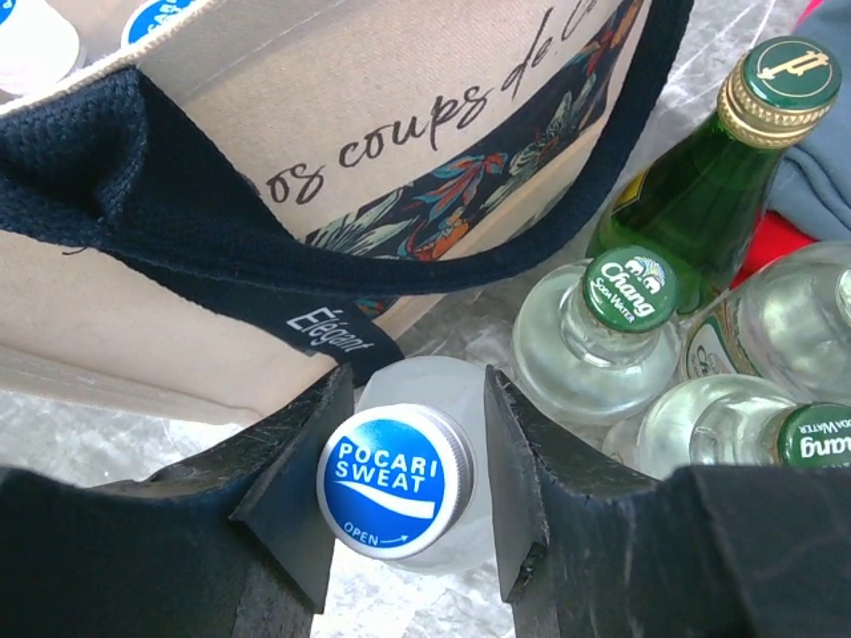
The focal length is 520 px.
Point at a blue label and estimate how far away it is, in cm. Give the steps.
Location: (386, 484)
Edge pixels: (351, 433), (419, 536)
Apparent size = sqrt((419 - 351)^2 + (536 - 433)^2) = 123 px
Real size ≈ 2.3 cm
Distance from the camera = focal length * real size / apparent size = 520 * 2.3 / 123 = 9.7 cm
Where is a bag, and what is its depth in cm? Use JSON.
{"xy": [243, 198], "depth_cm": 12.3}
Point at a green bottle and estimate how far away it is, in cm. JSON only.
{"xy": [693, 209], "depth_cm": 19.2}
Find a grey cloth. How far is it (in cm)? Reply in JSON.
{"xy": [811, 189], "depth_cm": 27.2}
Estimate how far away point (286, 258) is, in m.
0.135
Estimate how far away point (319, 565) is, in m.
0.115
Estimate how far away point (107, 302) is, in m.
0.152
